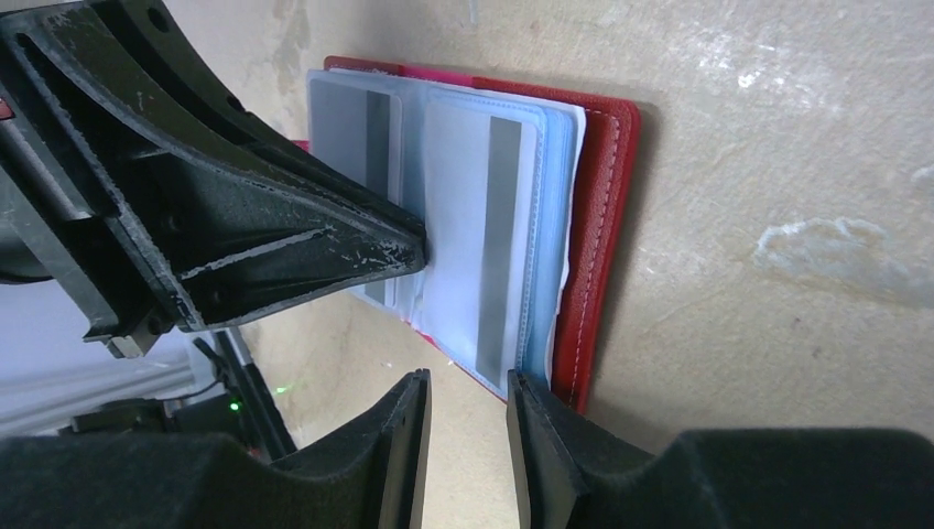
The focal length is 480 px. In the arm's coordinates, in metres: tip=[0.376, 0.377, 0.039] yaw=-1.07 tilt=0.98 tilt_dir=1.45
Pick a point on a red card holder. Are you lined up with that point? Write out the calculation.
Red card holder: pixel (611, 135)
Spot straight below the gripper: (493, 346)
Gap right in the image ≈ 0.035 m
Gap up in the image ≈ 0.066 m
Image right, in the arm's axes = (cos(yaw), sin(yaw)) = (cos(-1.07), sin(-1.07)) = (0.480, -0.877)
Image up, in the arm's axes = (-sin(yaw), cos(yaw)) = (0.877, 0.480)
Move = gap right × image right + gap up × image up = 0.035 × (0.480, -0.877) + 0.066 × (0.877, 0.480) = (0.075, 0.001) m
Goal = tip + move = (0.376, 0.377) + (0.075, 0.001) = (0.451, 0.378) m
Length of the move = √(0.075² + 0.001²) = 0.075 m
Lined up (within 0.02 m)? 0.075 ≥ 0.02, so no
